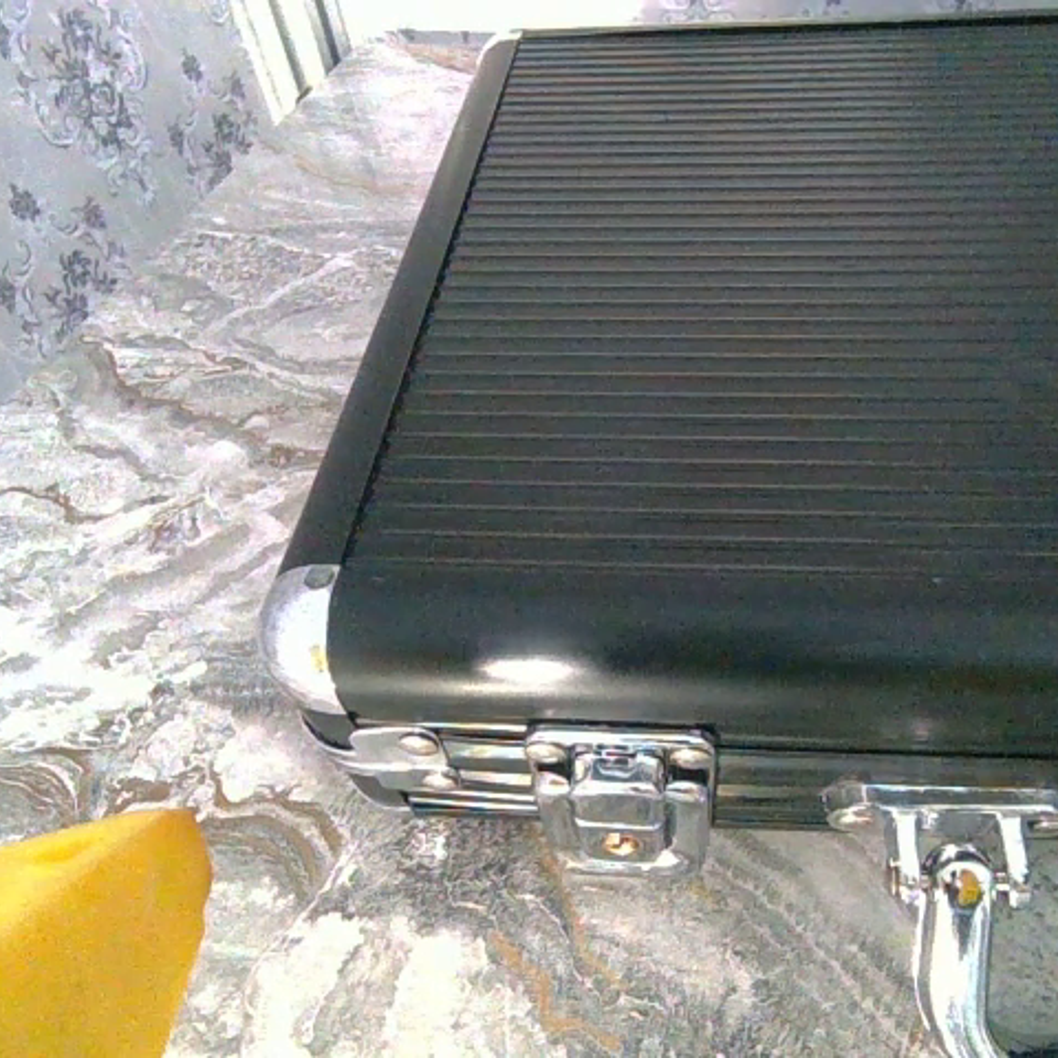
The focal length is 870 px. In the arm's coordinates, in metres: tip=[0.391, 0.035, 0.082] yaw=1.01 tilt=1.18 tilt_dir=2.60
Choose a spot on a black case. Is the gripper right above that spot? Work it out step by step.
Black case: pixel (827, 408)
Where the gripper would land: (650, 1008)
Gap right in the image: about 0.031 m
Gap up in the image: about 0.068 m
Image right, in the arm's axes = (cos(yaw), sin(yaw)) = (cos(1.01), sin(1.01)) = (0.532, 0.847)
Image up, in the arm's axes = (-sin(yaw), cos(yaw)) = (-0.847, 0.532)
Move = gap right * image right + gap up * image up = 0.031 * (0.532, 0.847) + 0.068 * (-0.847, 0.532) = (-0.041, 0.062) m
Target = tip + move = (0.391, 0.035) + (-0.041, 0.062) = (0.350, 0.097) m
Distance to move = sqrt((-0.041)^2 + 0.062^2) = 0.074 m
Lined up (within 0.02 m)? 0.074 >= 0.02, so no
